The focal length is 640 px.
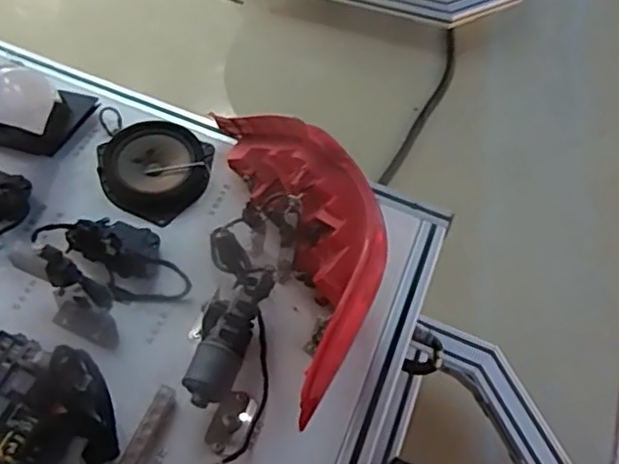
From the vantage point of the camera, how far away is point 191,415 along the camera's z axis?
0.817 meters

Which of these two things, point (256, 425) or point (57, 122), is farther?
point (57, 122)

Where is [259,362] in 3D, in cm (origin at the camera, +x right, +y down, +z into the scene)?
(-6.9, 17.5, 86.2)

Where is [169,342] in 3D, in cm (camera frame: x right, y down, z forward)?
(-19.2, 15.0, 85.8)

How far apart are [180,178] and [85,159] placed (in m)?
0.166

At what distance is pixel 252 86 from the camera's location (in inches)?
71.51

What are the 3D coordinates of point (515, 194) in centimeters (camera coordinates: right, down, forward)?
(48.9, -9.2, 160.5)

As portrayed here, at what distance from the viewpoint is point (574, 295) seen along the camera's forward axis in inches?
56.00

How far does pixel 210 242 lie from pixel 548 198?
3.037 feet

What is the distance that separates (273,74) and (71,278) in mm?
1205

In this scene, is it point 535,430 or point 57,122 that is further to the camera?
point 535,430

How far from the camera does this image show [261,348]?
2.863 ft

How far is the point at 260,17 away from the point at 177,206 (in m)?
1.152

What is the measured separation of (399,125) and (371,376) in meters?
1.024

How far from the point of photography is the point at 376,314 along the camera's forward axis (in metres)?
0.920

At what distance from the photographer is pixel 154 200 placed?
0.987 meters

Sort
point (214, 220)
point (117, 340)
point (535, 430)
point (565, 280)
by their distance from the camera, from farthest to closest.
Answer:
point (565, 280)
point (535, 430)
point (214, 220)
point (117, 340)

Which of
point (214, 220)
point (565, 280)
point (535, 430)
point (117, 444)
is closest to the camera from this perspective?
point (117, 444)

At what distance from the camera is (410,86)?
72.06 inches

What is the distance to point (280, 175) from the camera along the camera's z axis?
89.4 cm

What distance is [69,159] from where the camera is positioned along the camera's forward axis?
1011mm

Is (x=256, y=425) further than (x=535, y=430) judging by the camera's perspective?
No

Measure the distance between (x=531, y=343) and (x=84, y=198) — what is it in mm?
966
